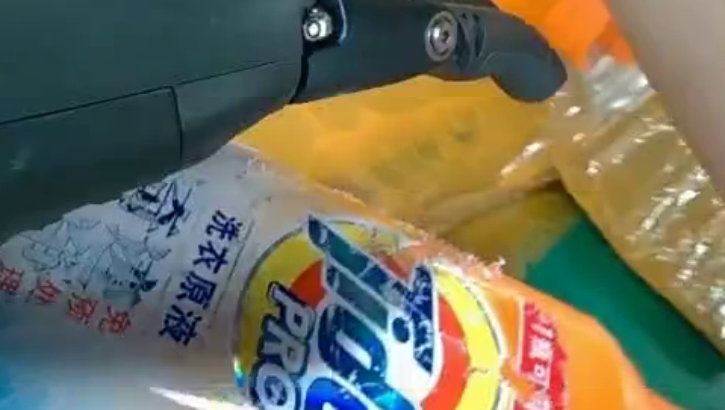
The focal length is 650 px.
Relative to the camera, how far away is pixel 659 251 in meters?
0.237

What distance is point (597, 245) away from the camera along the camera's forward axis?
0.233 meters

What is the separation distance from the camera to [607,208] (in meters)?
0.241

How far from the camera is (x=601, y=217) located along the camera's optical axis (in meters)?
0.238

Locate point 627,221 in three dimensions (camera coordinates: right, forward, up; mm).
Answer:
(99, 241, -6)

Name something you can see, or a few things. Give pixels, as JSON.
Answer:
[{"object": "bottle", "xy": [362, 395]}]

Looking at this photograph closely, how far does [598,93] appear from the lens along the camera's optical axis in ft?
0.863

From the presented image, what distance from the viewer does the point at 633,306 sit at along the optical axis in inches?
8.86

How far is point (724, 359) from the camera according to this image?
22.4cm

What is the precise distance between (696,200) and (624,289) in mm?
56

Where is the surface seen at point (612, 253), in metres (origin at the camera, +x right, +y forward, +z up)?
(0.091, 0.234, -0.018)

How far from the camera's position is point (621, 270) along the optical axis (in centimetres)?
23.1
